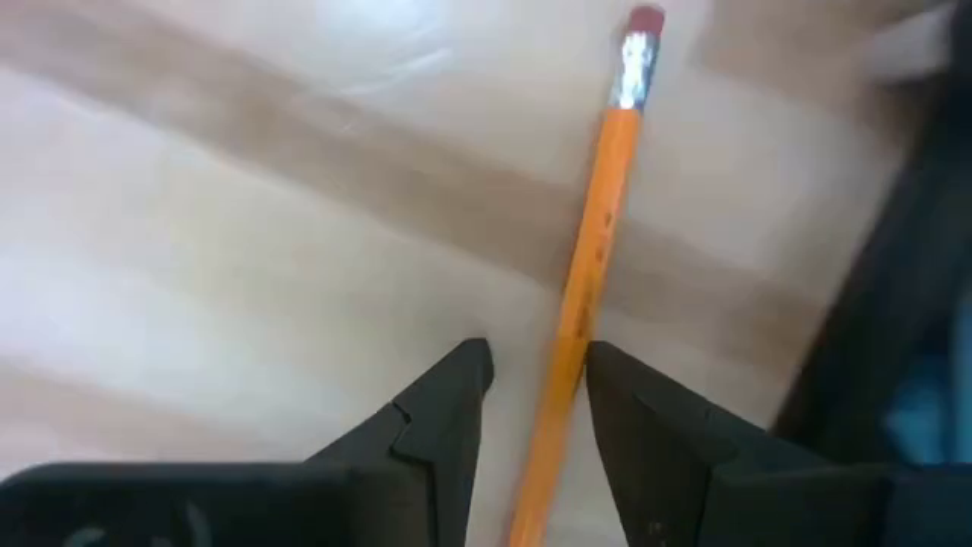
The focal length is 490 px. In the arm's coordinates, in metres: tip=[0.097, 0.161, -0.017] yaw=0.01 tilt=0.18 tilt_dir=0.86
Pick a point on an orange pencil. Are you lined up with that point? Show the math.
Orange pencil: at (596, 259)
Where the gripper would land: (532, 358)
Gap right in the picture ≈ 0.012 m
Gap up in the picture ≈ 0.023 m
Picture right, in the arm's axes = (cos(yaw), sin(yaw)) = (cos(0.01), sin(0.01)) = (1.000, 0.010)
Picture up, in the arm's axes = (-sin(yaw), cos(yaw)) = (-0.010, 1.000)
Move = gap right × picture right + gap up × picture up = 0.012 × (1.000, 0.010) + 0.023 × (-0.010, 1.000) = (0.012, 0.023) m
New position = tip + move = (0.097, 0.161) + (0.012, 0.023) = (0.109, 0.184) m
Distance to move = √(0.012² + 0.023²) = 0.026 m
Lined up (within 0.02 m)? 0.026 ≥ 0.02, so no
